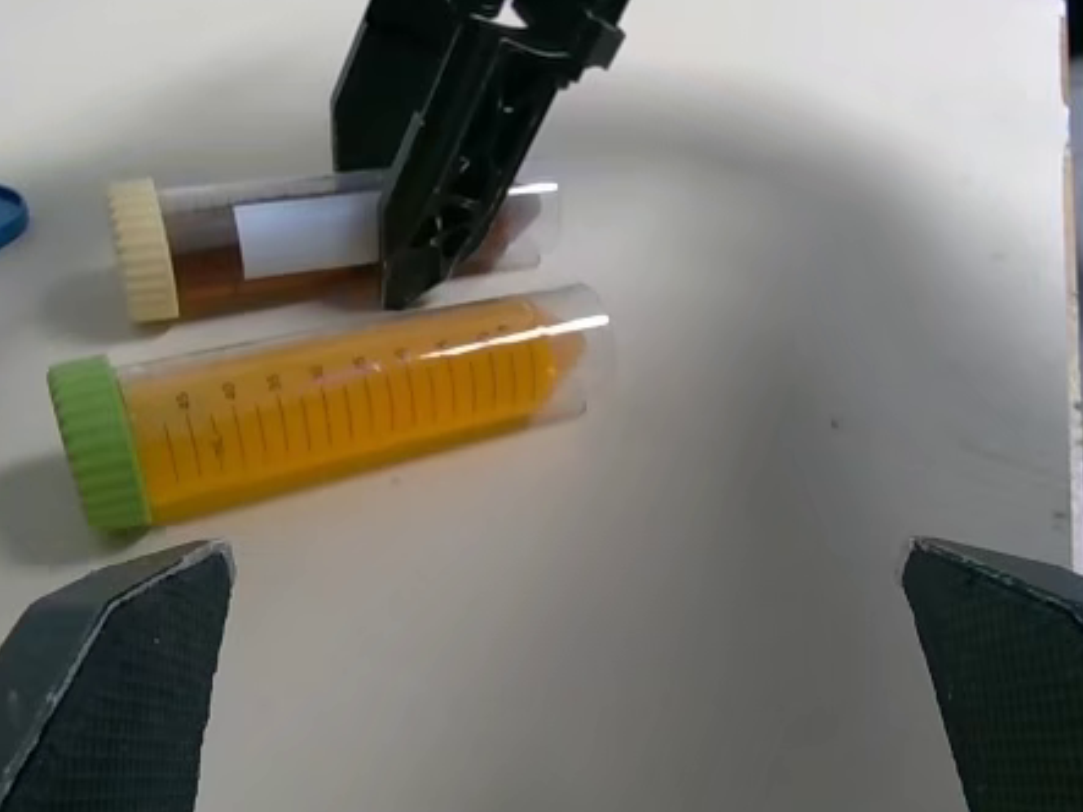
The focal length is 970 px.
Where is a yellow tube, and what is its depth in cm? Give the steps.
Position in the image: (189, 436)
Edges: (67, 449), (589, 372)
Span in pixels = sqrt((589 - 67)**2 + (449 - 372)**2) = 528 px
True span ~ 11.1 cm
Distance from the camera = focal length * true span / span in pixels = 970 * 11.1 / 528 = 20.4 cm
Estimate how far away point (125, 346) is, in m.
0.239
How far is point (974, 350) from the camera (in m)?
0.255
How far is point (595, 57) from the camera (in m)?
0.217
